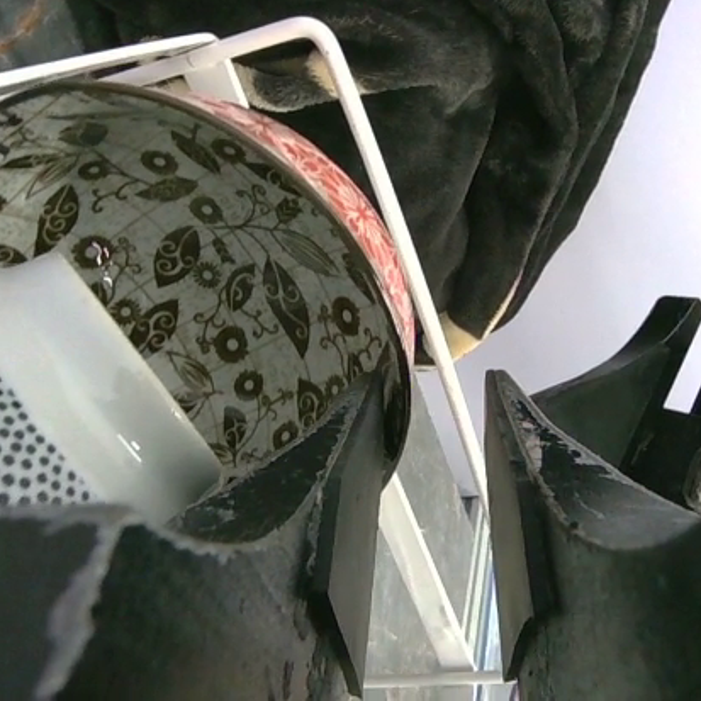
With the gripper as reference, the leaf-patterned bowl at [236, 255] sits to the left.
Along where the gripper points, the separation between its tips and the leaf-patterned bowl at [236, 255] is 4.3 centimeters.
